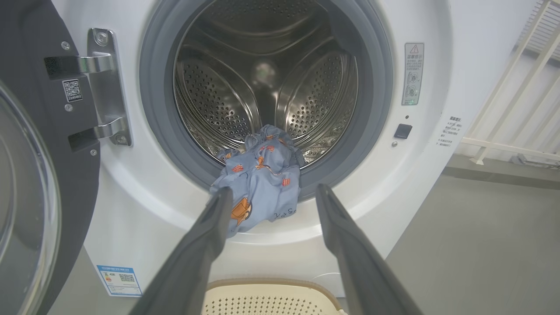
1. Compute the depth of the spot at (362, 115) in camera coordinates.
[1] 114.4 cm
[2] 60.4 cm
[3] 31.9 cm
3
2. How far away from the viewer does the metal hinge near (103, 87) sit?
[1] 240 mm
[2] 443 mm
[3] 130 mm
1
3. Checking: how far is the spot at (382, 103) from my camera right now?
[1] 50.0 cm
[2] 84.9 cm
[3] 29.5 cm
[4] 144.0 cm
3
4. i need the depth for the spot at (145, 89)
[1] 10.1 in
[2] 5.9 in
1
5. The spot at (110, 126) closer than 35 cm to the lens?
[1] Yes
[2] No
1
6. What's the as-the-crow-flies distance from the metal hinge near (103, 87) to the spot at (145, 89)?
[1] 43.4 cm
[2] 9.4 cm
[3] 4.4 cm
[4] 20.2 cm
3
